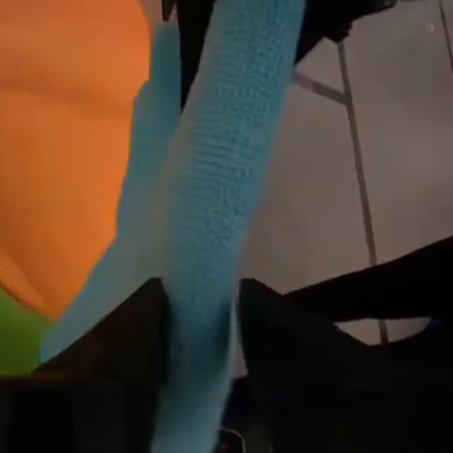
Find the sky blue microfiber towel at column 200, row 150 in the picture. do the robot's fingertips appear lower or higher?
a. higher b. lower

b

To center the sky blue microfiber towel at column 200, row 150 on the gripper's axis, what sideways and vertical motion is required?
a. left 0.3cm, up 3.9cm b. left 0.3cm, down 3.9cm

a

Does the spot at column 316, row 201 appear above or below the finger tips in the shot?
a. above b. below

a

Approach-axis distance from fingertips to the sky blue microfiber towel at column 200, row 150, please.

0.9cm

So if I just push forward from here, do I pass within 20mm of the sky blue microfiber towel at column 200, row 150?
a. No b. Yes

a

